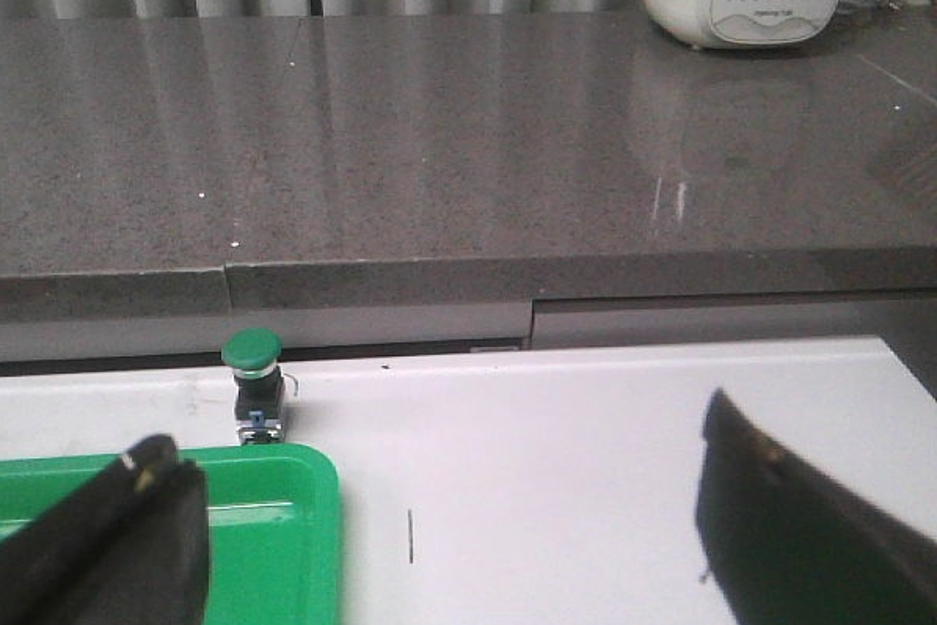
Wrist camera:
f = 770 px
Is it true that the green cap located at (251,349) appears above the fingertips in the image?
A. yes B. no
A.

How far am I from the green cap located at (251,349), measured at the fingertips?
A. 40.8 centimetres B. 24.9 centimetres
A.

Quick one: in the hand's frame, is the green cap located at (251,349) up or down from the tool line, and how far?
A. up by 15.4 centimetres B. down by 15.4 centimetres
B.

